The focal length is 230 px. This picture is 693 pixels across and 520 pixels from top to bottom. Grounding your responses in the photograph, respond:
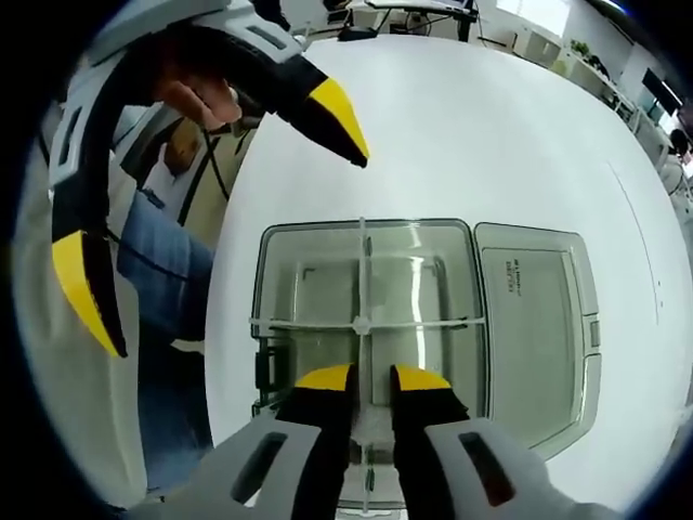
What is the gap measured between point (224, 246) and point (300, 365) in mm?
124

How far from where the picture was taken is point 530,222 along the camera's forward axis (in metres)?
0.16

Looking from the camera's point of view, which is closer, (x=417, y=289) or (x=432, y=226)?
(x=432, y=226)

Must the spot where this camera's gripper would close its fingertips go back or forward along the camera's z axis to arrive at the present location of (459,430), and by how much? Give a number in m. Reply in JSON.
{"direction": "back", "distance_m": 0.075}

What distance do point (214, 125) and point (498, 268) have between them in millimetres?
204

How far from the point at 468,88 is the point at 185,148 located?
69.50 inches

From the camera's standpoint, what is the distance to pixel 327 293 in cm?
15.7

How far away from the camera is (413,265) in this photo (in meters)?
0.16

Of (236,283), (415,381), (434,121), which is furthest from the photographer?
(434,121)

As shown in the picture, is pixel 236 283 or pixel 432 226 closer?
pixel 432 226

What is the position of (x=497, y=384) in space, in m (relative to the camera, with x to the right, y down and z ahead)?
(0.085, 0.076, 0.111)

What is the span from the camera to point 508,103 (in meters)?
0.23

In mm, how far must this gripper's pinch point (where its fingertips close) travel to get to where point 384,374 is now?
18

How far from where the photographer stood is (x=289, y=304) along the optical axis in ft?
0.51

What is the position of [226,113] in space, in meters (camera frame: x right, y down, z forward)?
(-0.078, -0.086, 0.093)

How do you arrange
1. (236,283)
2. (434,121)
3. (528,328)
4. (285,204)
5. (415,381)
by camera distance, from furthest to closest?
(434,121) → (285,204) → (236,283) → (528,328) → (415,381)

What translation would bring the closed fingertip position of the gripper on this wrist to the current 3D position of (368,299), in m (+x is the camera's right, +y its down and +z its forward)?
(-0.007, -0.031, 0.025)

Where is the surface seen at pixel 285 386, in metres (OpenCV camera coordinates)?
(-0.050, 0.079, 0.126)

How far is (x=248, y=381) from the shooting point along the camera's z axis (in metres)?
0.14

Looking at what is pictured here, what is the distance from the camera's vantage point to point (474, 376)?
0.335ft

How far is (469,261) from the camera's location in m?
0.12

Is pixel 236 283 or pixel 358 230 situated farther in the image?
pixel 236 283

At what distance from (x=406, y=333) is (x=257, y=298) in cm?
9.4

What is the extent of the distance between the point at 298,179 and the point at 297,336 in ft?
0.45

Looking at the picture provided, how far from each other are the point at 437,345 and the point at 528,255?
0.09m

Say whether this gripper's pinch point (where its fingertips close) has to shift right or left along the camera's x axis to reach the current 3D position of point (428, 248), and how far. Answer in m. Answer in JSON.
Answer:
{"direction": "right", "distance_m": 0.033}

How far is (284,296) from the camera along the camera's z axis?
15.4 centimetres
